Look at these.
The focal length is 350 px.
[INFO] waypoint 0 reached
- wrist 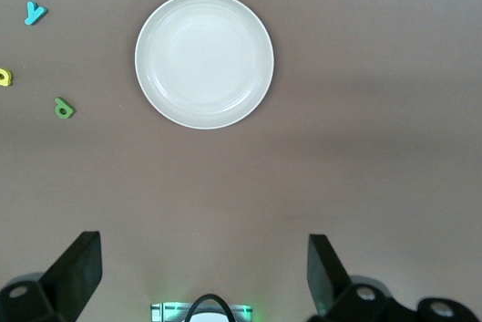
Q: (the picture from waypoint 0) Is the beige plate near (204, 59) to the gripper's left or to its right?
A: left
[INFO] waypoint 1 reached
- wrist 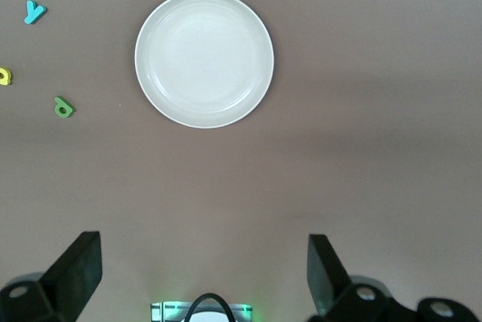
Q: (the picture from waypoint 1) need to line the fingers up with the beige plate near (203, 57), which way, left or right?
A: left
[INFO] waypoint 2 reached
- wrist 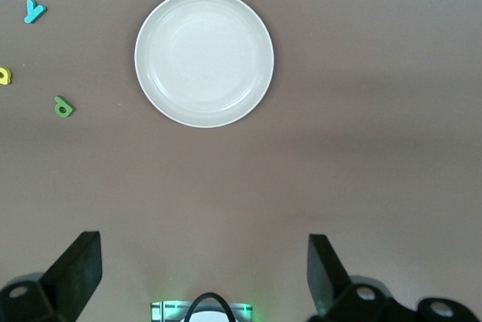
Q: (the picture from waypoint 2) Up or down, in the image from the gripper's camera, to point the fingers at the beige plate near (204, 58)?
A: up
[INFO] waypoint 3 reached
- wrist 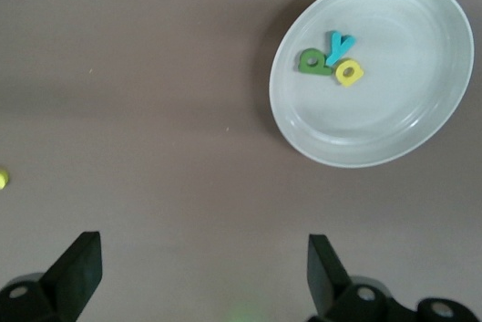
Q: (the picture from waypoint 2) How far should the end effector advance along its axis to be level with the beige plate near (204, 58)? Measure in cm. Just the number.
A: 37.3
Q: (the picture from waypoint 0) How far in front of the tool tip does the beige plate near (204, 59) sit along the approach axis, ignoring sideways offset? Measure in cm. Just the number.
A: 37.5
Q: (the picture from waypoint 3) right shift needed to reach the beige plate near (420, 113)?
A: Yes
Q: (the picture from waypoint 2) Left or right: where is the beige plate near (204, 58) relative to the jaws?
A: left
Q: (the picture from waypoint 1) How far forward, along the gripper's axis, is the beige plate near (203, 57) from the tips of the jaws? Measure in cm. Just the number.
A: 37.3
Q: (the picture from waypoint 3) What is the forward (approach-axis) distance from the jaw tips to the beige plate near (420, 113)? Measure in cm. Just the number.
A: 21.6
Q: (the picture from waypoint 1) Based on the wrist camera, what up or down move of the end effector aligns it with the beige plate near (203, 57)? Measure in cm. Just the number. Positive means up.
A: +10.0
